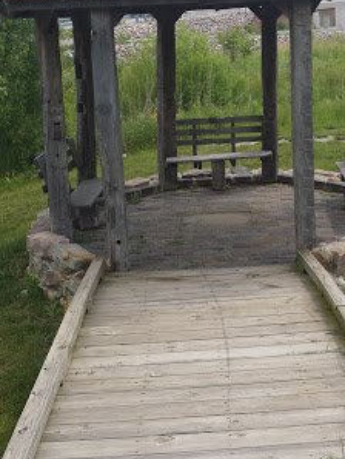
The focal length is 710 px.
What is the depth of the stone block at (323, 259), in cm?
606.6
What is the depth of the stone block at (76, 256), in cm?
624.2
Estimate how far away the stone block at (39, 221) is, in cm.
727.3
